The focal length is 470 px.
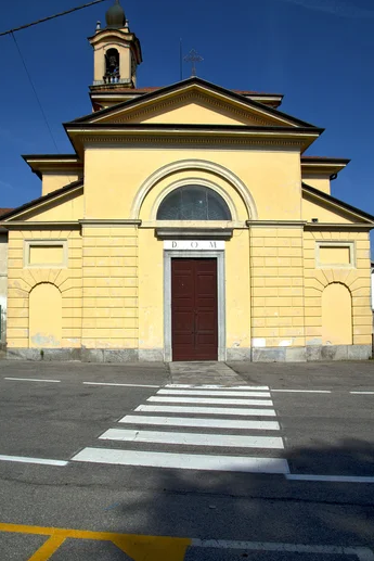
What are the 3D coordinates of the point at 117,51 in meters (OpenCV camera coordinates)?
(-4.35, -14.33, 29.90)

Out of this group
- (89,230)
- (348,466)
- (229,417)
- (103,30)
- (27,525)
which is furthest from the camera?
(103,30)

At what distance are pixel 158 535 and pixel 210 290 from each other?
13280 millimetres

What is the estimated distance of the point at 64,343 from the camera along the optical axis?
16.5 metres

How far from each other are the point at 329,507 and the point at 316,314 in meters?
13.7

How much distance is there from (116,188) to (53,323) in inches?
208

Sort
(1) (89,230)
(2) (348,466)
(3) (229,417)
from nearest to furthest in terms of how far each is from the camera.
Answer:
(2) (348,466)
(3) (229,417)
(1) (89,230)

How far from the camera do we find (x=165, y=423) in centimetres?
715

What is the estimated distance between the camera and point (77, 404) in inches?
339

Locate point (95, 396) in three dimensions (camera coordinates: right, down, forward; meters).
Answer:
(-1.82, 2.32, 9.42)

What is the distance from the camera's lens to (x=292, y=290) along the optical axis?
1662 centimetres

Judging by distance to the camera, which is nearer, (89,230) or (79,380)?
(79,380)

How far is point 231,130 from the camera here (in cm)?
1678

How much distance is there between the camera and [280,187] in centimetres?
1699

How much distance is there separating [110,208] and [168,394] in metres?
8.52

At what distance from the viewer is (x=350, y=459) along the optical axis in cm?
546

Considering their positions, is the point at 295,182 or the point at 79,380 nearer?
the point at 79,380

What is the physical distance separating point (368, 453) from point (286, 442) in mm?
991

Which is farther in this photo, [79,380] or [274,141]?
[274,141]

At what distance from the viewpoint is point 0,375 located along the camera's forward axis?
492 inches

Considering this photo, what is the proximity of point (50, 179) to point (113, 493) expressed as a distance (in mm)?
18304

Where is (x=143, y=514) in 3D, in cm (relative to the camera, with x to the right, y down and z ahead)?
(-35, 191, 383)

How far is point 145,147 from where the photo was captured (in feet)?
55.2
